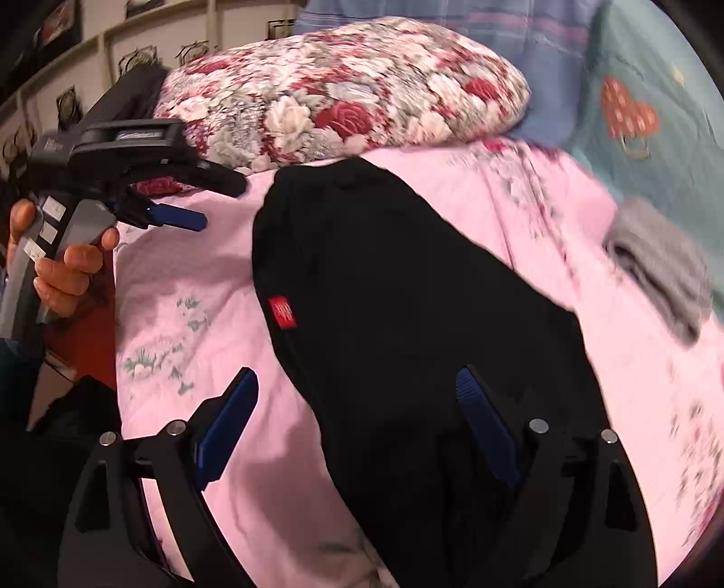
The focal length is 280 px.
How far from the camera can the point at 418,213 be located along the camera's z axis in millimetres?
255

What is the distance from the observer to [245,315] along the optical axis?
0.189m

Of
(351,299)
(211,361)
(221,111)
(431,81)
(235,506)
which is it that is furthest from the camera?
(431,81)

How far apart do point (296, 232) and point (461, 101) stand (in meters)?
0.377

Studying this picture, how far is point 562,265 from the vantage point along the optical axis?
0.862 ft

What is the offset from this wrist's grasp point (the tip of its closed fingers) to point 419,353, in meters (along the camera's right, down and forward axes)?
(0.039, 0.000, 0.045)

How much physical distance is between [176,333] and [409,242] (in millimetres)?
198

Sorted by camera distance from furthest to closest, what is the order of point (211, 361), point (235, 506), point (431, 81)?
point (431, 81) > point (211, 361) > point (235, 506)

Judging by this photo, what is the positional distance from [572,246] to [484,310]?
0.213m

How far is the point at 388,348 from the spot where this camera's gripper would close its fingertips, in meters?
0.050

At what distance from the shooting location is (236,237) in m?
0.238

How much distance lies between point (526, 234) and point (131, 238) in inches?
17.71

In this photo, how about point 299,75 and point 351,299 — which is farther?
point 299,75

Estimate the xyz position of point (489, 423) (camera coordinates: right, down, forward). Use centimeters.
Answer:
(4.2, 4.0, 7.4)

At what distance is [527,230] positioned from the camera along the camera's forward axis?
292 mm

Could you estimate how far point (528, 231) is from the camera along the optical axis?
0.955ft

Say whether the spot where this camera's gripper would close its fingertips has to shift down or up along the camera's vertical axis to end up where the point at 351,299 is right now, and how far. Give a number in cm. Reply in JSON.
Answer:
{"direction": "up", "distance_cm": 3.4}

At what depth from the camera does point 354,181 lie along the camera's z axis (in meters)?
0.268

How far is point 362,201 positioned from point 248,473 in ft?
0.777

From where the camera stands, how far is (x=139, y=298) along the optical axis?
0.182 meters

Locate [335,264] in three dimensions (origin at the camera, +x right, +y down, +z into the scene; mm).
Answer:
(-17, -24, 210)

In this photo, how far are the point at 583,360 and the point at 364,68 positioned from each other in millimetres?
464

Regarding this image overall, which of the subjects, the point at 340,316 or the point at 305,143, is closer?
the point at 340,316

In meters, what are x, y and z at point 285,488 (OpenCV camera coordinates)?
(-0.039, 0.104, 0.121)

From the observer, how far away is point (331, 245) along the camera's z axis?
8.60 inches

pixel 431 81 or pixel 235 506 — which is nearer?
pixel 235 506

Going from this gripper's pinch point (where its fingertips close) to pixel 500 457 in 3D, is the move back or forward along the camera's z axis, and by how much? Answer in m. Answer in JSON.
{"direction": "back", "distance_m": 0.066}
